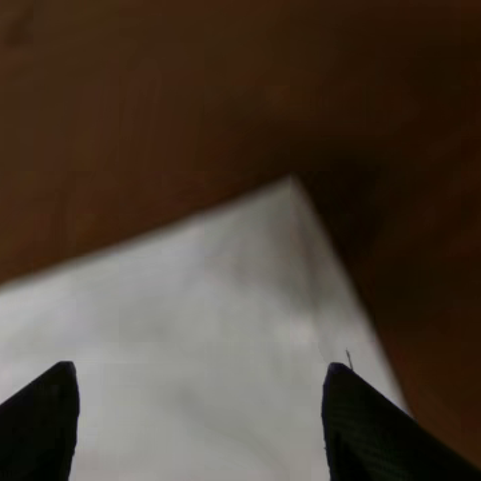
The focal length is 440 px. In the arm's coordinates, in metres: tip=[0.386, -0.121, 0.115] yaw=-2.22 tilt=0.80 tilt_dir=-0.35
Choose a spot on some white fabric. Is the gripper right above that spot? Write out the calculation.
White fabric: pixel (202, 318)
Spot straight below the gripper: (276, 391)
Gap right in the image ≈ -0.037 m
Gap up in the image ≈ 0.036 m
Image right, in the arm's axes = (cos(yaw), sin(yaw)) = (cos(-2.22), sin(-2.22)) = (-0.605, -0.797)
Image up, in the arm's axes = (-sin(yaw), cos(yaw)) = (0.797, -0.605)
Move = gap right × image right + gap up × image up = -0.037 × (-0.605, -0.797) + 0.036 × (0.797, -0.605) = (0.051, 0.008) m
Target = tip + move = (0.386, -0.121) + (0.051, 0.008) = (0.437, -0.113) m
Distance to move = √(0.051² + 0.008²) = 0.052 m
Lined up (within 0.02 m)? 0.052 ≥ 0.02, so no
